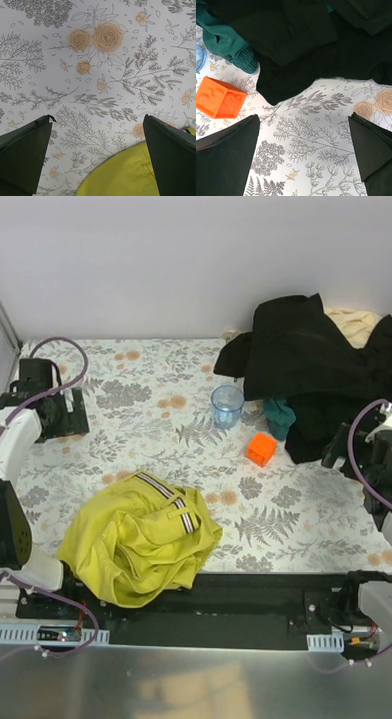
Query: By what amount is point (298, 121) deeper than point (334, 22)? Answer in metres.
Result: 0.058 m
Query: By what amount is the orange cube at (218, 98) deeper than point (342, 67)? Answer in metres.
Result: 0.043 m
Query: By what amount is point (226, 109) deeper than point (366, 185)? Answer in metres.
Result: 0.169 m
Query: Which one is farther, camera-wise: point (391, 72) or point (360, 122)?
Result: point (391, 72)
